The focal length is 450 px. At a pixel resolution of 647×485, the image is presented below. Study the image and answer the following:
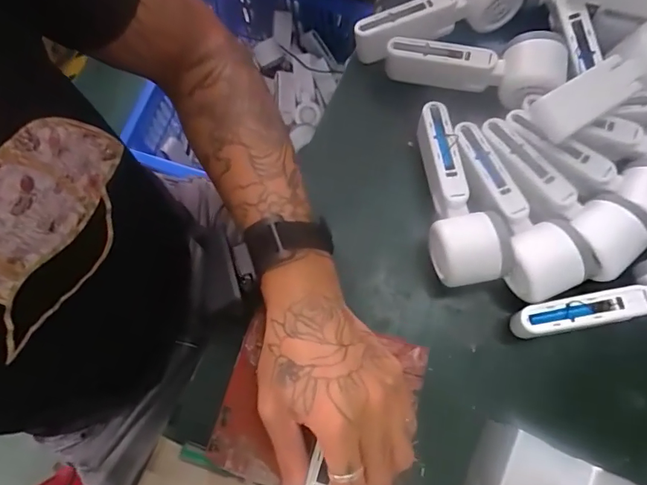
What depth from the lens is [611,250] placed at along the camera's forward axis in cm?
37.5

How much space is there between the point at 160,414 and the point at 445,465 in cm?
31.6

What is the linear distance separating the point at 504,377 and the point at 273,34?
821mm

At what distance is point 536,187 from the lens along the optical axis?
15.02 inches

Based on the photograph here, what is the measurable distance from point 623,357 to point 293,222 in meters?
0.299

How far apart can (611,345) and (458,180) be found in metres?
0.189

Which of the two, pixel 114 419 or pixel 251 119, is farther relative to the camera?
pixel 114 419

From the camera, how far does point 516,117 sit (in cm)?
39.9

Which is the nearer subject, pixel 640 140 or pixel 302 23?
pixel 640 140

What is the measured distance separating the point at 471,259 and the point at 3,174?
0.320m

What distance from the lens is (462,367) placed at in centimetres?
38.8

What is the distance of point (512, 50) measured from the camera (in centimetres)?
42.0

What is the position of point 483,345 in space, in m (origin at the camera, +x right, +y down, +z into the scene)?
(0.139, 0.089, 0.392)

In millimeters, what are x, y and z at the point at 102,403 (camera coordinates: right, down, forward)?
(-235, 171, 478)

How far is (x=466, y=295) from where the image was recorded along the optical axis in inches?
15.64

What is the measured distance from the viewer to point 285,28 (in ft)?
3.085

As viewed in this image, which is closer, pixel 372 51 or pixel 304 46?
pixel 372 51

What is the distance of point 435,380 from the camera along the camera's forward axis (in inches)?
15.26

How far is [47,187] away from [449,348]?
1.074ft

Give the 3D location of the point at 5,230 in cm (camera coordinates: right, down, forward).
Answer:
(-18.4, -0.7, 26.0)

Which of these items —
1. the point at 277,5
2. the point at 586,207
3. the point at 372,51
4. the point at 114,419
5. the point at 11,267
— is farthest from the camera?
the point at 277,5

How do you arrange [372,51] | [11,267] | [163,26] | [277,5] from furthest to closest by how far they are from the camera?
[277,5]
[372,51]
[163,26]
[11,267]

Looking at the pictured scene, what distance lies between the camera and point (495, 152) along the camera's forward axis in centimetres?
39.2
